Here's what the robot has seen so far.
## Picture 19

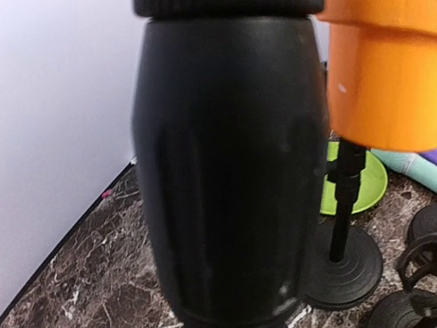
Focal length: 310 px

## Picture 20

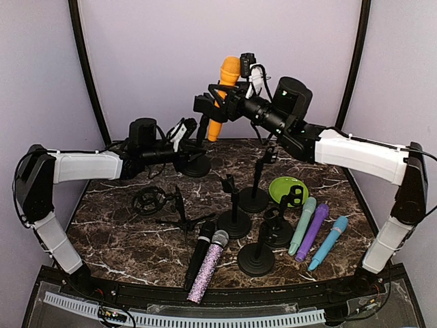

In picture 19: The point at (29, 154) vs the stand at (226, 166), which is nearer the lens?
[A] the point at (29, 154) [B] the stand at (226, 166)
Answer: [B]
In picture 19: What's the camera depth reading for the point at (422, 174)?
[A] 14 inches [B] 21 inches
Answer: [A]
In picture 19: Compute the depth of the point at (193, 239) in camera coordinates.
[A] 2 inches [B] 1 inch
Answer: [A]
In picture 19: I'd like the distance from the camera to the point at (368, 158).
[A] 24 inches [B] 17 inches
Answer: [B]
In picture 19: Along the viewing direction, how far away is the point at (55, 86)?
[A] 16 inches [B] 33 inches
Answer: [A]
